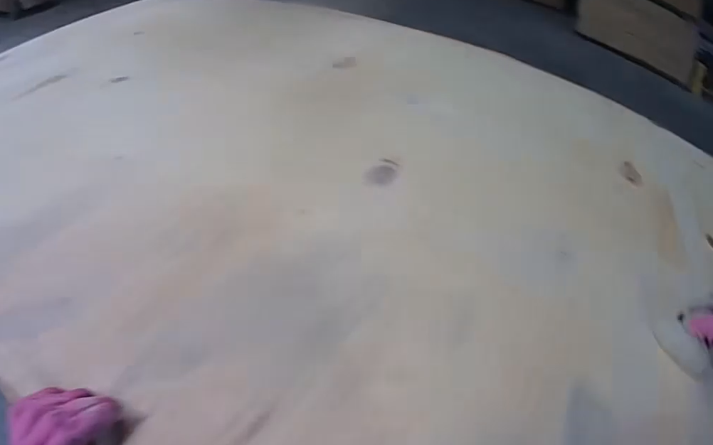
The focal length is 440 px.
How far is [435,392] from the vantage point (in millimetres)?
345

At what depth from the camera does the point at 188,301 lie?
0.40 metres

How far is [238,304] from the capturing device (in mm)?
403

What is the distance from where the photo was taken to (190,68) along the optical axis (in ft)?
2.61

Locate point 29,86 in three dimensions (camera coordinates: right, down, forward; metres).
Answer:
(-0.699, -0.317, 0.729)

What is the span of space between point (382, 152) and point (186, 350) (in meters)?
0.39

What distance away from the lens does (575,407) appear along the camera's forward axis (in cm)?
34.4

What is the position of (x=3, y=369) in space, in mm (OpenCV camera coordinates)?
(-321, 141, 290)

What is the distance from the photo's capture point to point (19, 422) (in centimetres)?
23.9

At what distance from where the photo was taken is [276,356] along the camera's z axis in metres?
0.36

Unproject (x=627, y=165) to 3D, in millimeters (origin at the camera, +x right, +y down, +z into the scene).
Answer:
(555, -113, 749)

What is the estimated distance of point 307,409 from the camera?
324 mm

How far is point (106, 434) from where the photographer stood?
270 millimetres
